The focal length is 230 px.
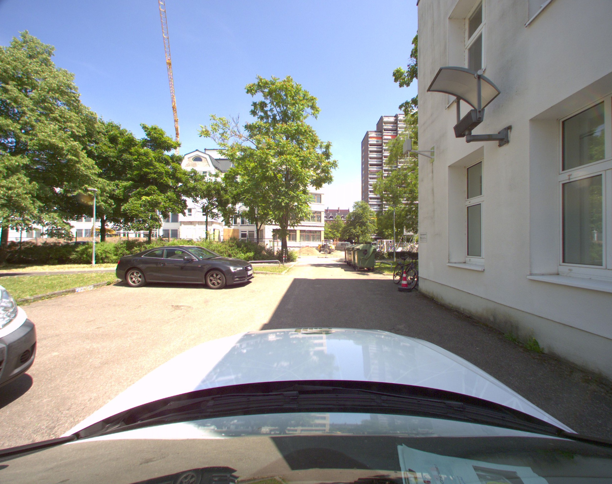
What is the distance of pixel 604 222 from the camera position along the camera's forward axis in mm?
2779

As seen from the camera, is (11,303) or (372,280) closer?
(11,303)

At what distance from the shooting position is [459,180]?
5.42 m

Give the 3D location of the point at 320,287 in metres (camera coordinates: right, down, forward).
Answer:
(0.36, 1.54, 7.60)

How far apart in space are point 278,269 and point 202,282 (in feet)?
17.5

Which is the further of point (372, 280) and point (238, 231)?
point (238, 231)

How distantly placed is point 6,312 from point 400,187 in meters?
19.7

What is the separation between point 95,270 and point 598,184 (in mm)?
17853

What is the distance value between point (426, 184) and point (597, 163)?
11.9 feet

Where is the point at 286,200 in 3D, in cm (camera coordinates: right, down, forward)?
(-197, -333, 1937)

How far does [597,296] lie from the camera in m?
2.52

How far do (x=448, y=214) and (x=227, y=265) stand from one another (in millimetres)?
6429

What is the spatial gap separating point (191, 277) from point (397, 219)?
781 inches

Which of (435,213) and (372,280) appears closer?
(435,213)

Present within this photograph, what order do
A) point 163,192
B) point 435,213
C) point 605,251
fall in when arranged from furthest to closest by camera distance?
1. point 163,192
2. point 435,213
3. point 605,251

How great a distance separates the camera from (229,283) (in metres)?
7.46

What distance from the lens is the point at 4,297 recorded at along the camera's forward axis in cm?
232

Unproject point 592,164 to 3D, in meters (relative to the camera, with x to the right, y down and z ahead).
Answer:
(3.56, -0.95, 2.89)

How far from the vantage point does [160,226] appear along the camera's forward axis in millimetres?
15857

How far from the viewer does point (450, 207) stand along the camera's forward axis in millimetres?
5419

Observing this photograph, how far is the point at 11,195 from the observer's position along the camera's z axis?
29.8ft

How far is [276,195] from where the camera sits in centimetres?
1839

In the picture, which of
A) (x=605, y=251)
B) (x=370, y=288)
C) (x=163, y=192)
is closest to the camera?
(x=605, y=251)
